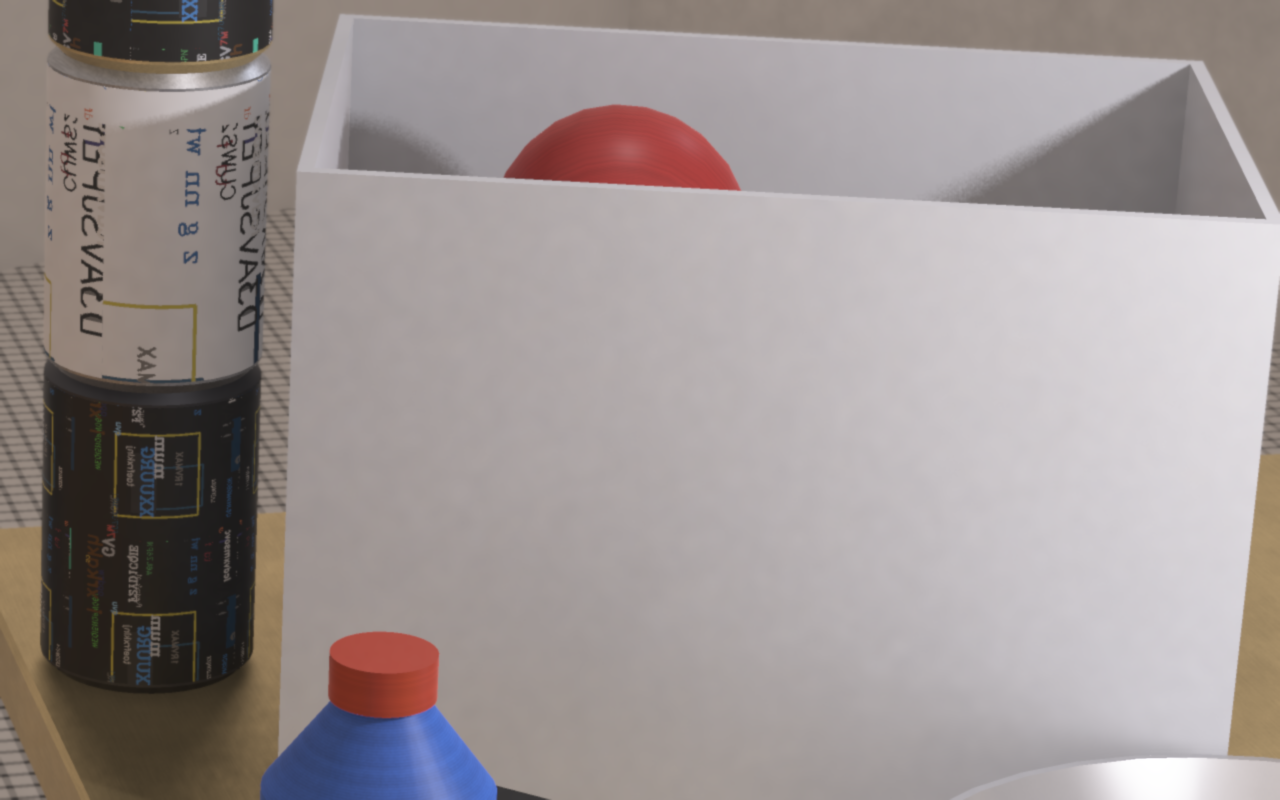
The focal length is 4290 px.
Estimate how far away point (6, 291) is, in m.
4.57
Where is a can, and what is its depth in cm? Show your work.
Pixel: (148, 533)
Edge pixels: (42, 525), (256, 530)
Apparent size = √((256 - 42)² + (530 - 525)²) = 214 px
Actual size ≈ 7.3 cm
Depth = focal length · actual size / apparent size = 4290 · 7.3 / 214 = 146.3 cm
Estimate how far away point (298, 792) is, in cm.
116.5
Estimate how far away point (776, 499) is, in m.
1.33
